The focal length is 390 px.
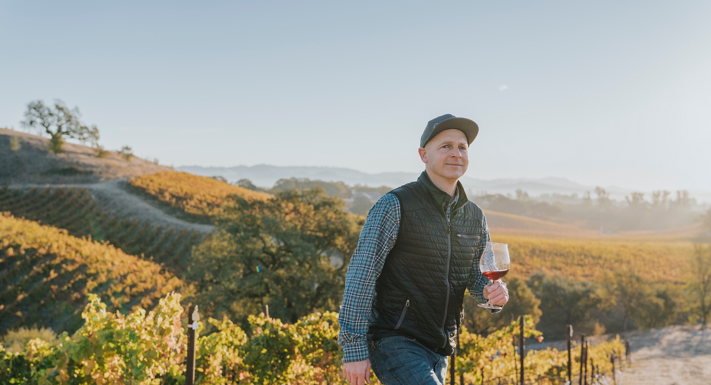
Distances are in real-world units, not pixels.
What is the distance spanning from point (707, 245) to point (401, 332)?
4929cm

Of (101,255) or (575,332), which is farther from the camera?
(575,332)

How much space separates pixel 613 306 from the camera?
110 ft

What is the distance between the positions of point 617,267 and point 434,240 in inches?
2334

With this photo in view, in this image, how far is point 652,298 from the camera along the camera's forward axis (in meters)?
32.3

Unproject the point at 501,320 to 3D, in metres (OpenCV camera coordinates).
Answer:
(9.05, 7.93, 24.41)

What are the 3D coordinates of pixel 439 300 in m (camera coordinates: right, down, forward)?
(0.42, 0.55, 1.99)

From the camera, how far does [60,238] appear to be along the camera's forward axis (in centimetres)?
2094

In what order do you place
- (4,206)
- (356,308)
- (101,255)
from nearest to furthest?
1. (356,308)
2. (101,255)
3. (4,206)

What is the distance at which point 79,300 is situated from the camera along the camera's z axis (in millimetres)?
16369

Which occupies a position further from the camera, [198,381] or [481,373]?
[481,373]

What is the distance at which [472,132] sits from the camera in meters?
2.16

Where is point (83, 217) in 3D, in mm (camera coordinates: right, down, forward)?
(-19176, 1754, 27706)

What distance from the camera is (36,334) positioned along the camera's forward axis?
1041 cm

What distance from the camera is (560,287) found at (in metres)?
32.5

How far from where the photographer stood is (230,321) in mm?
4049

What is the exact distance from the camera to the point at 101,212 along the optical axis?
2872 centimetres

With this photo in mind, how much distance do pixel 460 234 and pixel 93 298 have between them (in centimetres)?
290

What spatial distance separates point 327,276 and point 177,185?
28.2 metres

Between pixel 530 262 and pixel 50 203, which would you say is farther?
pixel 530 262

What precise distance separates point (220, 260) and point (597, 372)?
1254 cm

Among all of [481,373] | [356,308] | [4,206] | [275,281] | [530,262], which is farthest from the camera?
[530,262]

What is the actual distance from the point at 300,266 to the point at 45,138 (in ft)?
178
